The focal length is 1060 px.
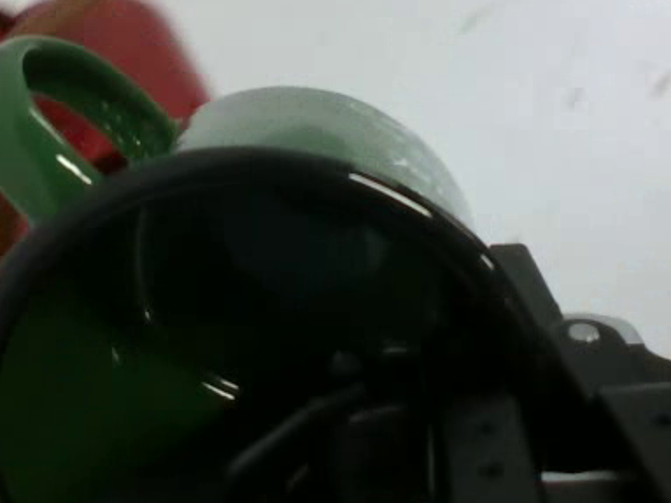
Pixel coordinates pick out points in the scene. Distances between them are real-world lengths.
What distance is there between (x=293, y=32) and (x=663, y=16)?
207mm

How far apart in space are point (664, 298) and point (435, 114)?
0.14 m

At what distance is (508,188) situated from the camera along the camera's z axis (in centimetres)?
53.3

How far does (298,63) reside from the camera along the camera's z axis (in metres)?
0.56

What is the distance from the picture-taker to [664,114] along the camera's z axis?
1.837 feet

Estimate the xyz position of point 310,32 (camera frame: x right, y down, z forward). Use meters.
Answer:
(-0.013, -0.120, 0.572)

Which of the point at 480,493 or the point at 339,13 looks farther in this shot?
the point at 339,13

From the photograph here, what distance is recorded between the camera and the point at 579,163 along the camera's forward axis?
54.3cm

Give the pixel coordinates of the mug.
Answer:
(223, 344)

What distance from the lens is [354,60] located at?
0.56 meters

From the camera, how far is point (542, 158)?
543 millimetres

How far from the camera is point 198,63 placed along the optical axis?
556mm

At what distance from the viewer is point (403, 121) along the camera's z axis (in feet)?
1.80

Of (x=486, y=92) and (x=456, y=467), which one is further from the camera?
(x=486, y=92)

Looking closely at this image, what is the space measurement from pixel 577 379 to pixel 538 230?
1.284 ft

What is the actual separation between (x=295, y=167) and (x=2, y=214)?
0.31m

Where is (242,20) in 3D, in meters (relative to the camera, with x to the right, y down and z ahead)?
(-0.051, -0.127, 0.573)

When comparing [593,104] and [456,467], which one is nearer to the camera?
[456,467]
